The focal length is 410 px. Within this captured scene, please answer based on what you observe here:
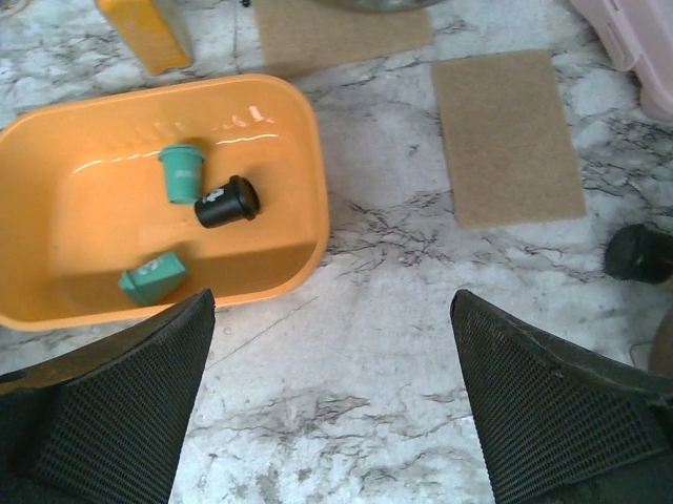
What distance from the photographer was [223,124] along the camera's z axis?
0.34m

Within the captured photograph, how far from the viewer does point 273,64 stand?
0.36 meters

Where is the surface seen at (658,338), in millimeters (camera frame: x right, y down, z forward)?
(199, 52, 254)

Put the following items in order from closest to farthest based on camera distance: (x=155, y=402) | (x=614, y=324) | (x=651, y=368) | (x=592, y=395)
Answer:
(x=592, y=395)
(x=155, y=402)
(x=651, y=368)
(x=614, y=324)

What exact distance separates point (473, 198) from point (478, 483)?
207 millimetres

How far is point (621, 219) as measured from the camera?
0.32m

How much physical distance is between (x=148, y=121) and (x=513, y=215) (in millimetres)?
295

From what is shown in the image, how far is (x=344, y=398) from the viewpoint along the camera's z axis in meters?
0.30

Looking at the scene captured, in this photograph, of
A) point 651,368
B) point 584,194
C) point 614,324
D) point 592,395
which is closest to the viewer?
point 592,395

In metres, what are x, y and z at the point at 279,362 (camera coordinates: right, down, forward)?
(-0.045, 0.082, 0.312)

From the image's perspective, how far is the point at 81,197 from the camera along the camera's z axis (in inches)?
13.74

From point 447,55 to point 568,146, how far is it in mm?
129

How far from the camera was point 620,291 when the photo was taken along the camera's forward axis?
0.30m

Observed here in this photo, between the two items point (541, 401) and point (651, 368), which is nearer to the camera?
point (541, 401)

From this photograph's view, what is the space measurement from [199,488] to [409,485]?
151 mm

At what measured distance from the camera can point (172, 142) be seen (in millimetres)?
347

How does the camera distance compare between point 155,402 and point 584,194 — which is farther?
point 584,194

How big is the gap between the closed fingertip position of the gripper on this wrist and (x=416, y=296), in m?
0.18

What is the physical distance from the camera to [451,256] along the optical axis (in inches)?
12.62

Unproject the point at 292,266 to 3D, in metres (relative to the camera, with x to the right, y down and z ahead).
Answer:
(-0.036, 0.009, 0.324)

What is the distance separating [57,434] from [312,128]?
24.3cm

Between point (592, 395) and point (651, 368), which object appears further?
point (651, 368)

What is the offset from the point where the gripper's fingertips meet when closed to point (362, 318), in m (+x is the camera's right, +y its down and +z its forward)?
(0.024, 0.031, 0.166)

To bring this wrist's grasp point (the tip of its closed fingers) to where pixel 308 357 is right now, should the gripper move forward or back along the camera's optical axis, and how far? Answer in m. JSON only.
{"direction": "forward", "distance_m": 0.162}

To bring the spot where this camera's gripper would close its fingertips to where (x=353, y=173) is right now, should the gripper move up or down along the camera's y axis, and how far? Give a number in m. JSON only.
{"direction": "up", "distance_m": 0.085}

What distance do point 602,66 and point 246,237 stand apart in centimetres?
33.2

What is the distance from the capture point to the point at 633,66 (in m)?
0.31
